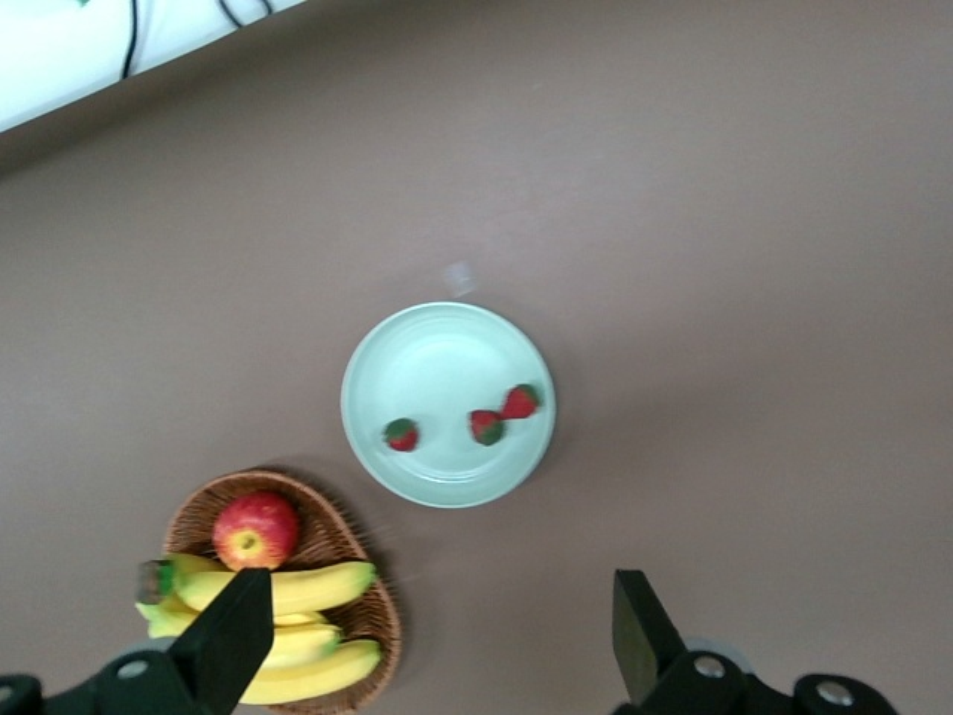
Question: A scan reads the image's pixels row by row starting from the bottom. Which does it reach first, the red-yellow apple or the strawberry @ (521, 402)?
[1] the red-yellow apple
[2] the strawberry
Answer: 1

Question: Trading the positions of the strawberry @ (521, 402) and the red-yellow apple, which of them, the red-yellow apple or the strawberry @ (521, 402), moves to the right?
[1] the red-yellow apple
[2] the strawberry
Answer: 1

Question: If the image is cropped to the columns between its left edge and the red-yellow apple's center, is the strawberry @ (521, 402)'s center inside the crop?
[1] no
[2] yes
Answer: 1

